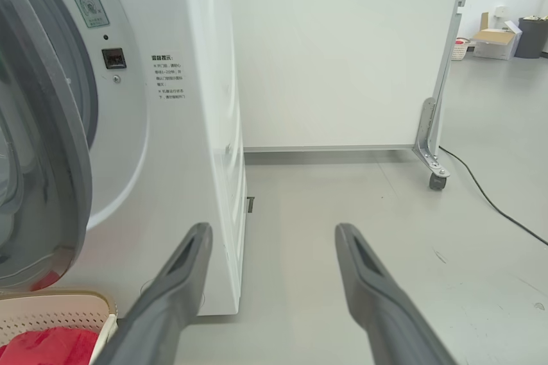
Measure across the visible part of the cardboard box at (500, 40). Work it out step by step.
Real size ≈ 31.9 cm
Endpoints: (477, 33), (516, 46)
Size in pixels = √((516 − 477)² + (46 − 33)²) = 41 px
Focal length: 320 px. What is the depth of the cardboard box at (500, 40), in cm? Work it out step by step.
Distance = focal length × real size / size in pixels = 320 × 31.9 / 41 = 249.0 cm
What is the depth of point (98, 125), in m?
0.371
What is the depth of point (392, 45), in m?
0.851
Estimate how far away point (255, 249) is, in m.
0.741
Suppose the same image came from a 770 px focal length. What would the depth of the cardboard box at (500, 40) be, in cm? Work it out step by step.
Distance = focal length × real size / size in pixels = 770 × 31.9 / 41 = 599.1 cm
